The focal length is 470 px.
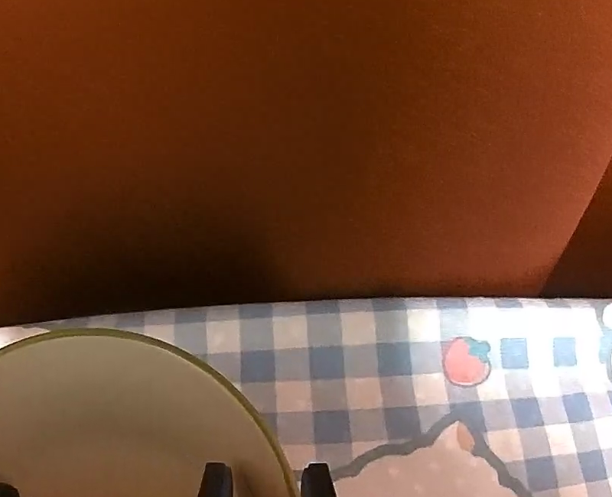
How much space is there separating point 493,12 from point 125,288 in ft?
0.610

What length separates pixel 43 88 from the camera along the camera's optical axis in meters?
0.125

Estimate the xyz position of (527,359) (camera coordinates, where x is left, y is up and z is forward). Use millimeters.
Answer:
(-104, -46, 198)

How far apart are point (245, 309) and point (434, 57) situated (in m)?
0.134

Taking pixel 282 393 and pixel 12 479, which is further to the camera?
pixel 282 393

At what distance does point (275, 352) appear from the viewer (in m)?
0.198

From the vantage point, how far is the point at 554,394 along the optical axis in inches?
7.41

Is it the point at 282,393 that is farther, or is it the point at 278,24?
the point at 282,393

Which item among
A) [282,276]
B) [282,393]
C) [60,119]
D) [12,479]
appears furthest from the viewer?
[282,276]

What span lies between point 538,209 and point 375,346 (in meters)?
0.095

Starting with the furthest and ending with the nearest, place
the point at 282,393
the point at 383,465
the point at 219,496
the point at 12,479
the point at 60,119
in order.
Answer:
the point at 282,393 > the point at 383,465 > the point at 60,119 > the point at 12,479 > the point at 219,496

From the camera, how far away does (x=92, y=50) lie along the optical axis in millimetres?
120

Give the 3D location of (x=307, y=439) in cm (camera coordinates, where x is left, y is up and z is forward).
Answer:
(-0.1, -7.4, 17.2)

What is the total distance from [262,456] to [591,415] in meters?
0.167

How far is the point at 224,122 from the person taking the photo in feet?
0.486

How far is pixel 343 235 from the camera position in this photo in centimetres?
19.4

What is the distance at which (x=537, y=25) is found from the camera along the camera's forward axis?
123 mm

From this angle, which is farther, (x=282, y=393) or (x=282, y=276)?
(x=282, y=276)

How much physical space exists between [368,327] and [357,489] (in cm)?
7.2

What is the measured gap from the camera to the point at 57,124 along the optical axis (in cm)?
13.6

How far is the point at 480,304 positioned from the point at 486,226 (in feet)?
0.130

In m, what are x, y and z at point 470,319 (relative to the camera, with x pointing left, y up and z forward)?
(-0.076, -0.030, 0.207)

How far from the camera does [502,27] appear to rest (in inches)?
4.91
